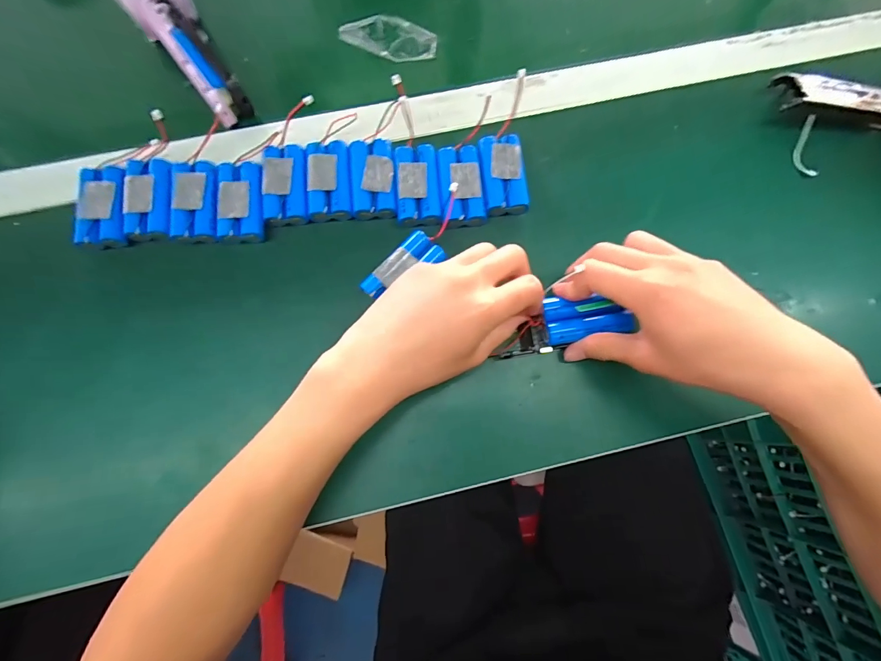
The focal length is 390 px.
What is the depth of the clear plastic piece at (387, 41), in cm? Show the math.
Endpoints: (342, 25), (435, 58)
Actual size: about 9.4 cm
Size in pixels = sqrt((435 - 342)^2 + (58 - 25)^2) = 99 px
Depth = focal length * actual size / size in pixels = 390 * 9.4 / 99 = 37.0 cm
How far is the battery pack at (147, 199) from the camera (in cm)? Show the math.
Endpoints: (148, 160), (146, 239)
Actual size: about 6.5 cm
Size in pixels = sqrt((148 - 146)^2 + (239 - 160)^2) = 79 px
Depth = focal length * actual size / size in pixels = 390 * 6.5 / 79 = 32.1 cm
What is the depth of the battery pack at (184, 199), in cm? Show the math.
Endpoints: (197, 161), (196, 241)
Actual size: about 6.4 cm
Size in pixels = sqrt((197 - 196)^2 + (241 - 161)^2) = 80 px
Depth = focal length * actual size / size in pixels = 390 * 6.4 / 80 = 31.2 cm
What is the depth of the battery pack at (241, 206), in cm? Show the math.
Endpoints: (245, 161), (245, 241)
Actual size: about 6.5 cm
Size in pixels = 241 - 161 = 80 px
Depth = focal length * actual size / size in pixels = 390 * 6.5 / 80 = 31.7 cm
